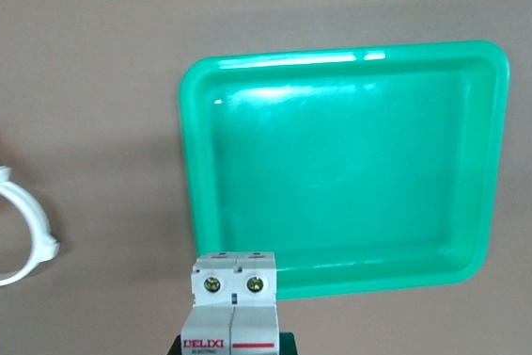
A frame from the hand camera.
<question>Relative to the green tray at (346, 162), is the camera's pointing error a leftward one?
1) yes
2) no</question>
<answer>1</answer>
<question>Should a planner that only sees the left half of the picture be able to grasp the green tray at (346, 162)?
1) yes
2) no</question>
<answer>2</answer>
